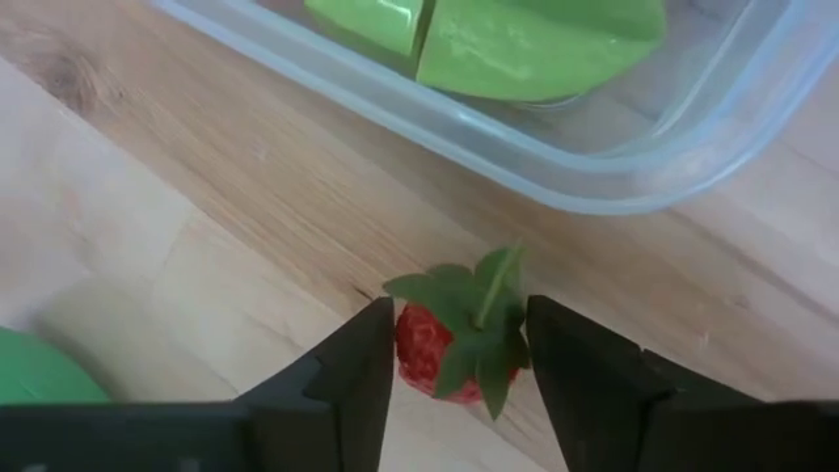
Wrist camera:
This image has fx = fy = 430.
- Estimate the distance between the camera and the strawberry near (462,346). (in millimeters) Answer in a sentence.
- From where the picture was taken, the strawberry near (462,346) is about 94 millimeters away.
